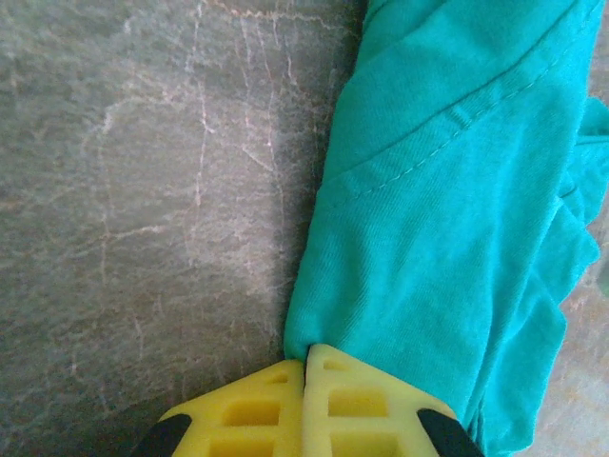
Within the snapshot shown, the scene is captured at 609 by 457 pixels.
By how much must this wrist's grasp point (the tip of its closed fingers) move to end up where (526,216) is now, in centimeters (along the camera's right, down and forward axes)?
(6.3, -3.8, 1.2)

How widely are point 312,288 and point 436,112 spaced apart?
0.045 meters

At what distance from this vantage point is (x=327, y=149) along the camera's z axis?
8.5cm

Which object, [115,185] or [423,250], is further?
[423,250]

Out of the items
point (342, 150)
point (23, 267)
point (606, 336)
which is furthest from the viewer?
point (606, 336)

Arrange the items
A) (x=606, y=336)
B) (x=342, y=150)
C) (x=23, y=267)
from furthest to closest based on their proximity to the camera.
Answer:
(x=606, y=336), (x=342, y=150), (x=23, y=267)

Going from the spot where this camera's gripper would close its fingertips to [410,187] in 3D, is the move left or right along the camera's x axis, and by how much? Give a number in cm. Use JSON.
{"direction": "right", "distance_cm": 2.2}

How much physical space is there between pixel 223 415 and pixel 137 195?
0.042 m

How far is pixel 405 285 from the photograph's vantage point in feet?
0.295

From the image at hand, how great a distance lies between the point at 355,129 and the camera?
7.7 centimetres

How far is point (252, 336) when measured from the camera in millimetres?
87

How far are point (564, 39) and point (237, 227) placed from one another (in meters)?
0.080

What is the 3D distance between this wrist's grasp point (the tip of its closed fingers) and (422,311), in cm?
3.3

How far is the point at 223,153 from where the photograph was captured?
0.073 metres

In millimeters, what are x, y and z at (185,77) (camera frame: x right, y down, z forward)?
(-20, -27, 66)

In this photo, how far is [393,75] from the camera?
2.90 inches

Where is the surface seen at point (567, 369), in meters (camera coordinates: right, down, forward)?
(0.184, 0.097, 0.255)

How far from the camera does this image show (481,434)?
15.0 centimetres

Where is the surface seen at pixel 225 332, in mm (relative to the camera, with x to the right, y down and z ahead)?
(-16, 23, 82)

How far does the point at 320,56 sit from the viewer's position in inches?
3.23

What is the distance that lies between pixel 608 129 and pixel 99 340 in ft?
0.686

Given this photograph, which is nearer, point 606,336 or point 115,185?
point 115,185

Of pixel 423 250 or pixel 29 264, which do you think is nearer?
pixel 29 264

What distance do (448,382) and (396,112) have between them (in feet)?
0.252

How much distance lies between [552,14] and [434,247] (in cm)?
5.4

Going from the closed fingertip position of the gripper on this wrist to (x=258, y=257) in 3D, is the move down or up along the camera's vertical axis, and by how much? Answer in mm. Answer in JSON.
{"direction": "up", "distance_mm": 28}

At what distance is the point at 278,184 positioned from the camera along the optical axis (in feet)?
0.270
